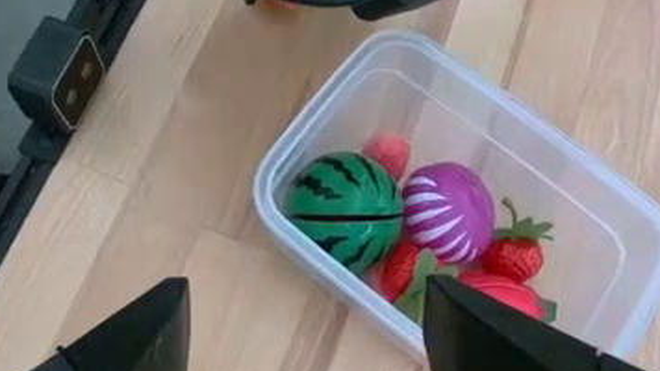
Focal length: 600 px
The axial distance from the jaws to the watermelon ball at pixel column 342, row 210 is 16.3 centimetres.
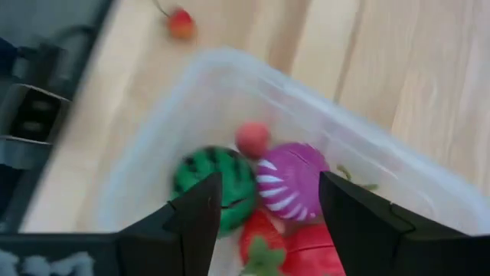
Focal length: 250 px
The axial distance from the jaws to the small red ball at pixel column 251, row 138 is 7.3 centimetres.
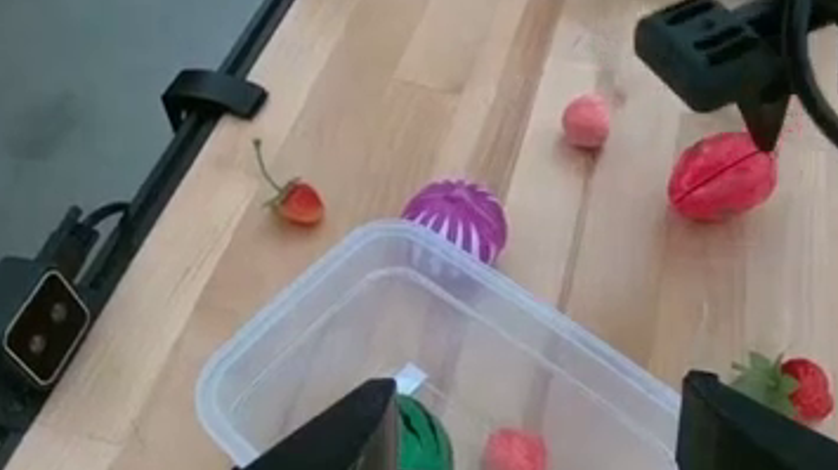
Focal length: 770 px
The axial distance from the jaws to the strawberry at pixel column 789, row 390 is 21.7 centimetres.
